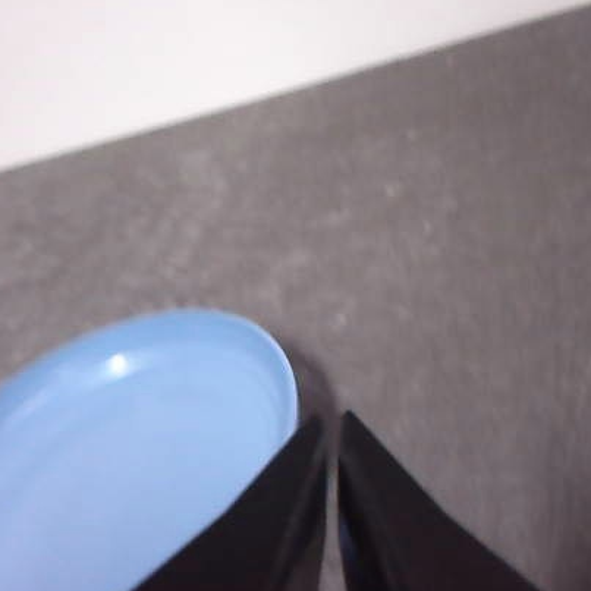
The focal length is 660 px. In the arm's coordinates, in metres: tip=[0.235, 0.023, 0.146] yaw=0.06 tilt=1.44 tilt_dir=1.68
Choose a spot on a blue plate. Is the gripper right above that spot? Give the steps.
Blue plate: at (97, 483)
Spot straight below the gripper: below the image
Error right in the image ≈ -0.157 m
Error up in the image ≈ 0.136 m
Image right, in the arm's axes = (cos(yaw), sin(yaw)) = (cos(0.06), sin(0.06)) = (0.998, 0.060)
Image up, in the arm's axes = (-sin(yaw), cos(yaw)) = (-0.060, 0.998)
Move = error right · image right + error up · image up = -0.157 · (0.998, 0.060) + 0.136 · (-0.060, 0.998) = (-0.165, 0.126) m
Target = tip + move = (0.235, 0.023) + (-0.165, 0.126) = (0.070, 0.149) m
Length of the move = √((-0.165)² + 0.126²) = 0.208 m
Lined up (within 0.02 m)? 0.208 ≥ 0.02, so no
